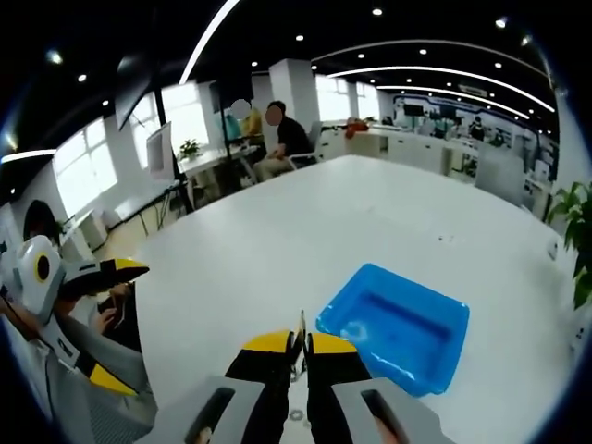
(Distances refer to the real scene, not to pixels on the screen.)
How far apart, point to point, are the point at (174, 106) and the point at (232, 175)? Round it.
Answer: 2.6 meters
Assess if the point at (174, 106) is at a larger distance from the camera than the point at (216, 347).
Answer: yes
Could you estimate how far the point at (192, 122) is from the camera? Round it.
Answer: 3.2 meters
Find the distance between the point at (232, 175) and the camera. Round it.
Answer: 2.4 meters
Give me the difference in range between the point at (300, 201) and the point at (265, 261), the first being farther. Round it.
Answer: 0.2 meters
